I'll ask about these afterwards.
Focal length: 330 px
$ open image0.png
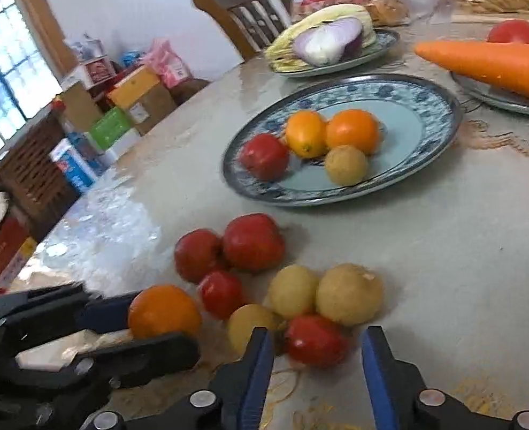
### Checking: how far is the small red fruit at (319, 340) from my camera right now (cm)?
Approximately 11.4 centimeters

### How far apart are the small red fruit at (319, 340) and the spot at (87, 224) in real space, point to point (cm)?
Approximately 32.9 centimeters

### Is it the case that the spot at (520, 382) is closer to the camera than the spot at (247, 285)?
Yes

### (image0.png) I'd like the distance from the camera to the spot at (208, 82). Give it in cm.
Approximately 171.7 centimeters

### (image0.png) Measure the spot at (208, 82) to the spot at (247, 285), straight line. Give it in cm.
Approximately 175.8 centimeters

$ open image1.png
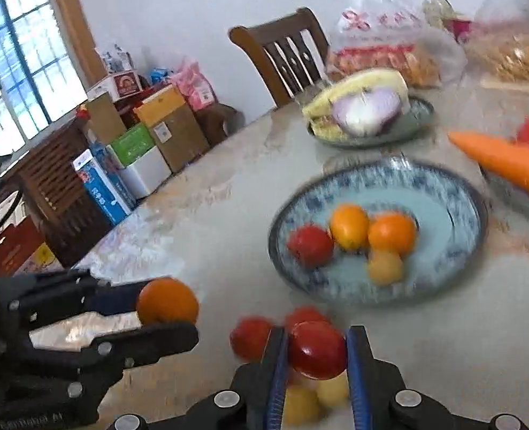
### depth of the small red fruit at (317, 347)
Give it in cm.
Approximately 10.8 centimeters

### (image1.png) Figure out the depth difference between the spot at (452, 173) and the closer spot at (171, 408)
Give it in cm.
Approximately 6.3 centimeters

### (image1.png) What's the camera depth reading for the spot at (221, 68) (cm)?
Approximately 169.4 centimeters

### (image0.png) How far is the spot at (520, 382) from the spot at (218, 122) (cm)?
Approximately 37.8 centimeters

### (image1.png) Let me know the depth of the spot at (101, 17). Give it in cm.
Approximately 174.2 centimeters

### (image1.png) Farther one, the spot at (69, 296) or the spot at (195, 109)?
The spot at (195, 109)

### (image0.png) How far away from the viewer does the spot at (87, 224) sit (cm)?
Approximately 34.8 centimeters

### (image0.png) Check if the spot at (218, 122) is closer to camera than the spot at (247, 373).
No

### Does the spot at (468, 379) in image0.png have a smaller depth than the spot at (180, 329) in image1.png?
Yes

